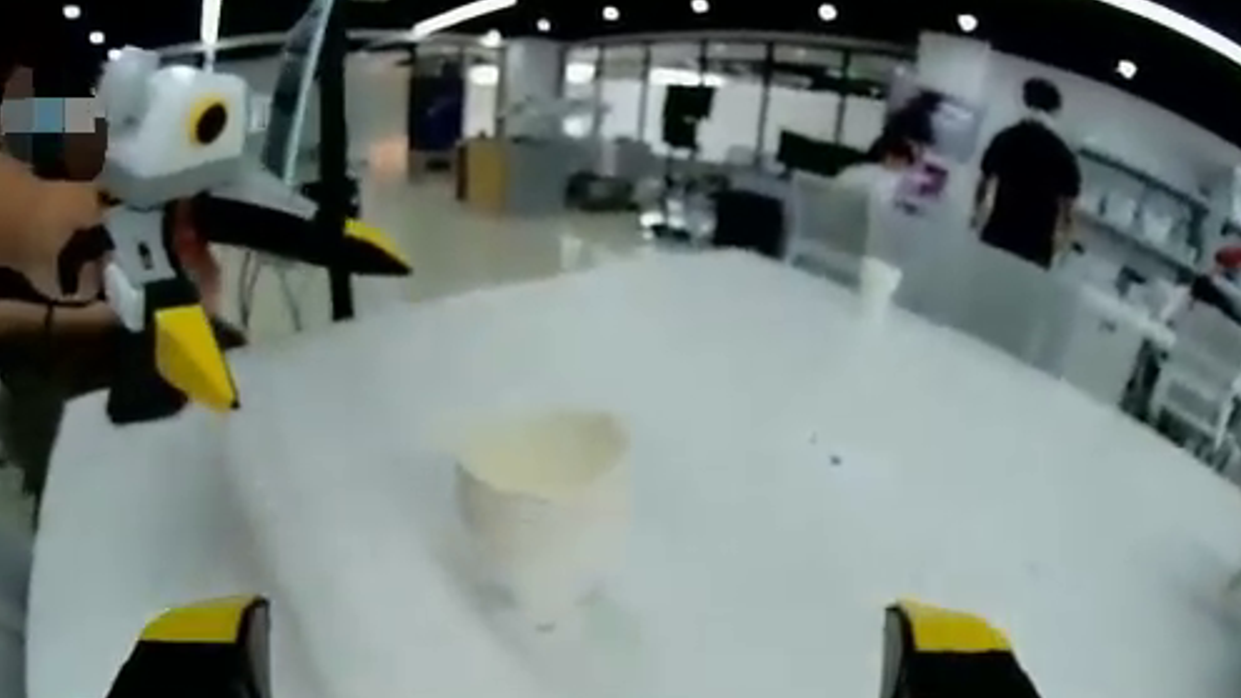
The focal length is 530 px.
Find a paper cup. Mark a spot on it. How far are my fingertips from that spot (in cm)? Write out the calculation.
Where the fingertips would meet: at (613, 593), depth ≈ 12.8 cm
Paper cup: at (576, 494), depth ≈ 20.7 cm
Forward = object depth − fingertip depth = 20.7 − 12.8 = 7.9 cm
Right of the fingertips ≈ -0.9 cm
Down from the fingertips ≈ -0.9 cm
Straight-line distance = √(forward² + right² + down²) = √(7.9² + (-0.9)² + (-0.9)²) = 8.0 cm
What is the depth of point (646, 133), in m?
5.51
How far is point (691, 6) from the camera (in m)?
4.80
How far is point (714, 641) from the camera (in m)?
0.26
